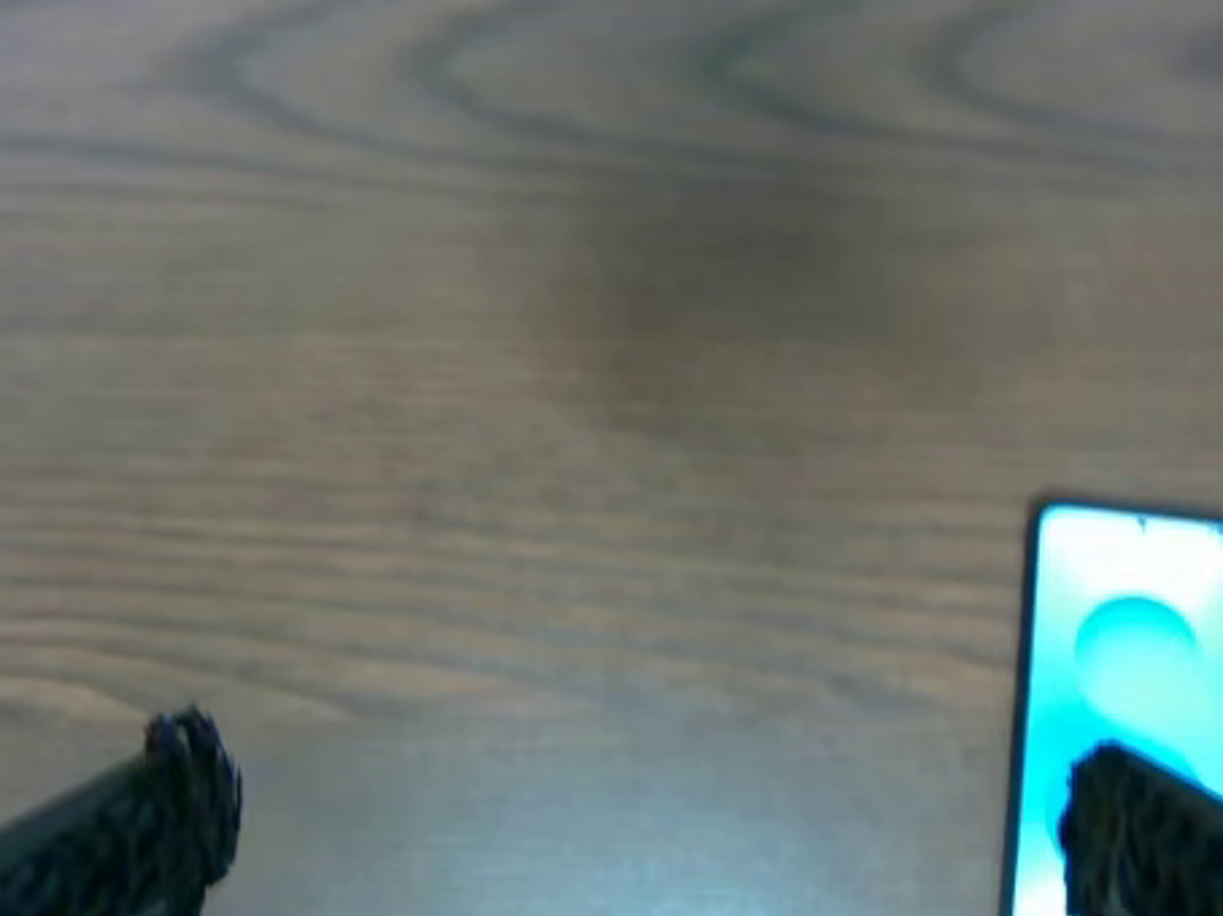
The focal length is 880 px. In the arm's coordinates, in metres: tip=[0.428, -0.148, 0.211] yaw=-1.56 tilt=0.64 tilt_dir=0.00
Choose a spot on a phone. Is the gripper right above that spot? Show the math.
Phone: at (1132, 663)
Where the gripper would land: (641, 696)
Error right in the image ≈ 0.168 m
Error up in the image ≈ 0.013 m
Image right, in the arm's axes = (cos(yaw), sin(yaw)) = (cos(-1.56), sin(-1.56)) = (0.011, -1.000)
Image up, in the arm's axes = (-sin(yaw), cos(yaw)) = (1.000, 0.011)
Move = error right × image right + error up × image up = 0.168 × (0.011, -1.000) + 0.013 × (1.000, 0.011) = (0.015, -0.168) m
New position = tip + move = (0.428, -0.148) + (0.015, -0.168) = (0.443, -0.316) m
Distance to move = √(0.015² + (-0.168)²) = 0.169 m
Lined up (within 0.02 m)? 0.169 ≥ 0.02, so no
